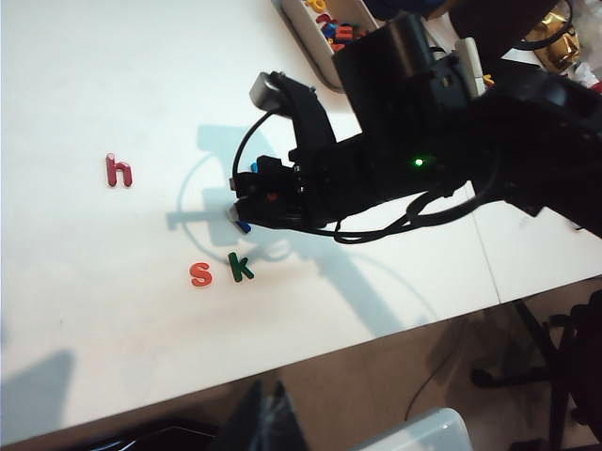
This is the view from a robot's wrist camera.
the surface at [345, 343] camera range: 48.8 cm
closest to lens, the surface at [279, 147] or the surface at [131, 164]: the surface at [131, 164]
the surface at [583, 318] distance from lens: 153.8 cm
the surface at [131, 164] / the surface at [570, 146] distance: 37.2 cm
